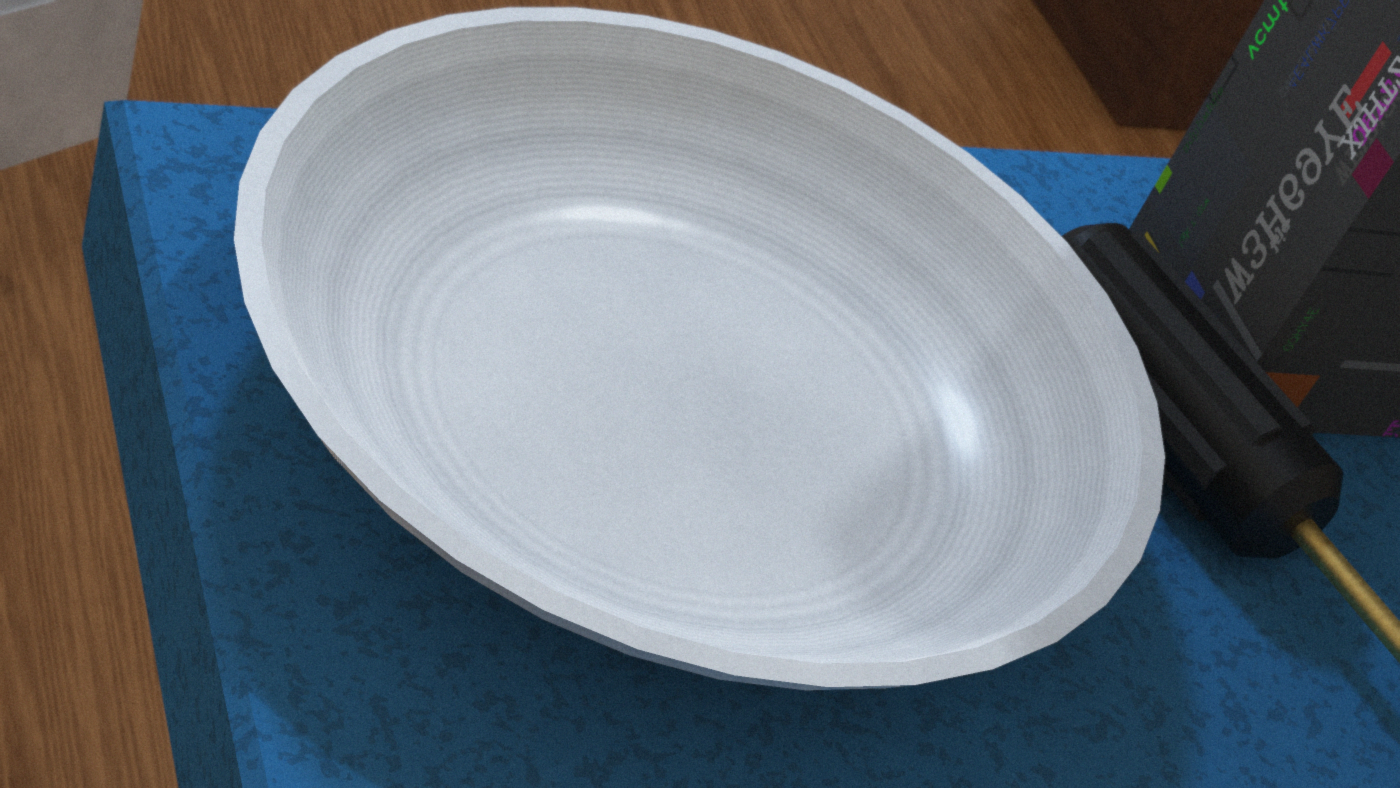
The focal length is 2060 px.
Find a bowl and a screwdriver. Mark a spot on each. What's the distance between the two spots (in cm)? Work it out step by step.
Bowl: at (698, 349), depth ≈ 26.9 cm
Screwdriver: at (1227, 422), depth ≈ 27.3 cm
Difference across the image ≈ 7.1 cm
Depth difference = 27.3 - 26.9 = 0.4 cm
Straight-line distance = √(difference across the image² + depth difference²) = √(7.1² + 0.4²) = 7.1 cm
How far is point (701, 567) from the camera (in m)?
0.241
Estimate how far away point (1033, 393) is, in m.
0.270
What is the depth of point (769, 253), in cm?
28.6
